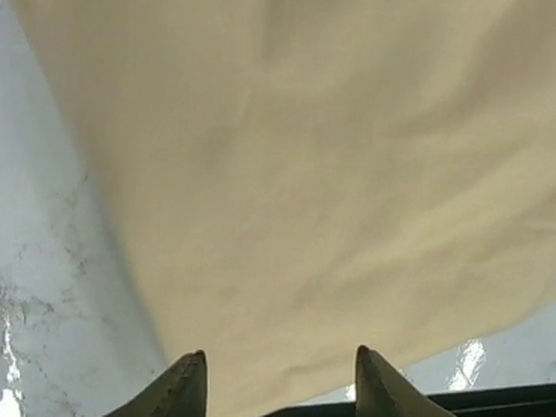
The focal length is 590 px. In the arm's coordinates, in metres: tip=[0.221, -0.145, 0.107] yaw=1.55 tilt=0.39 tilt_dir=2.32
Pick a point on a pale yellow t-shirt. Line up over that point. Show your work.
Pale yellow t-shirt: pixel (377, 139)
Where the gripper would land: (225, 240)
Offset right in the picture ≈ 0.053 m
Offset up in the picture ≈ 0.031 m
Picture right, in the arm's axes = (cos(yaw), sin(yaw)) = (cos(1.55), sin(1.55)) = (0.021, 1.000)
Picture up, in the arm's axes = (-sin(yaw), cos(yaw)) = (-1.000, 0.021)
Move = offset right × picture right + offset up × picture up = 0.053 × (0.021, 1.000) + 0.031 × (-1.000, 0.021) = (-0.030, 0.054) m
Target = tip + move = (0.221, -0.145) + (-0.030, 0.054) = (0.191, -0.091) m
Distance to move = √((-0.030)² + 0.054²) = 0.062 m
Already lined up (within 0.02 m)? 0.062 ≥ 0.02, so no
